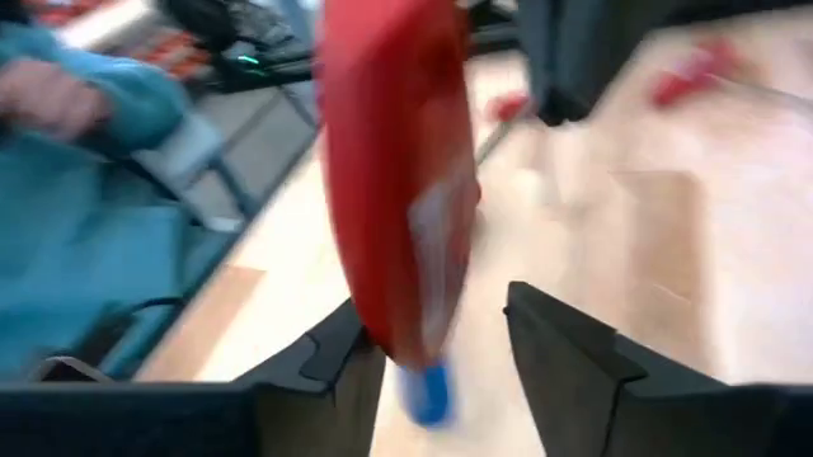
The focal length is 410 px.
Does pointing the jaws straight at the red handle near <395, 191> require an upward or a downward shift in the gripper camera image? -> up
